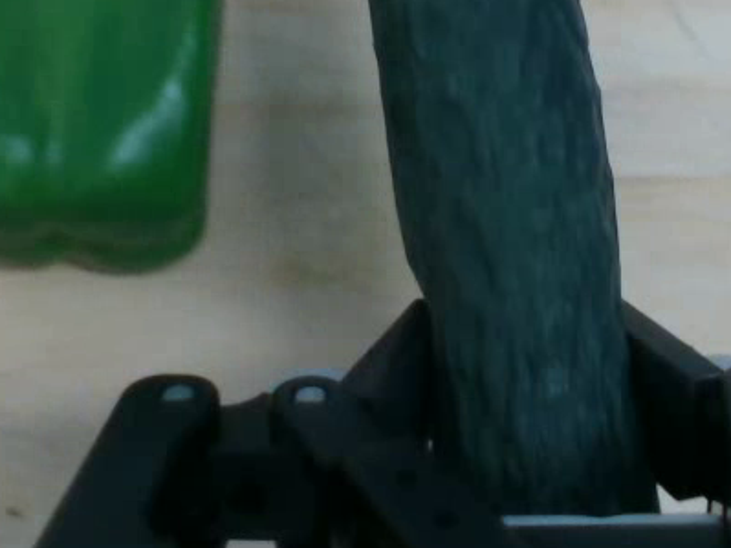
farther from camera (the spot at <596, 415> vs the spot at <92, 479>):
spot at <596, 415>
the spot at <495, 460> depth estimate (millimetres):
159
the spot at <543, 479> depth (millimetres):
158
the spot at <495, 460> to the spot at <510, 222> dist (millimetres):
34
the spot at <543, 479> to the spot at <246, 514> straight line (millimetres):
42
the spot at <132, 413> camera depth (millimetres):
139
